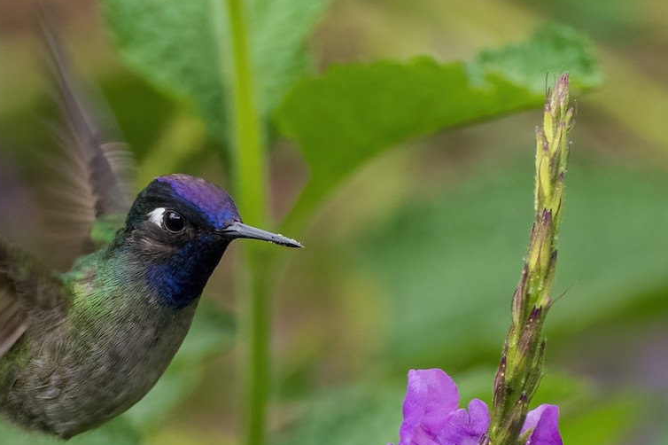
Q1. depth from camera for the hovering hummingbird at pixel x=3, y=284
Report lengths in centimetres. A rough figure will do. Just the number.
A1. 37

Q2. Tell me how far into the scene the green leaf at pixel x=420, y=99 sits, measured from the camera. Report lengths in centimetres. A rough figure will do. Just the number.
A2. 37

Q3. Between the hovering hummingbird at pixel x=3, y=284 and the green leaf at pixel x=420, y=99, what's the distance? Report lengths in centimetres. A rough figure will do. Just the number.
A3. 8

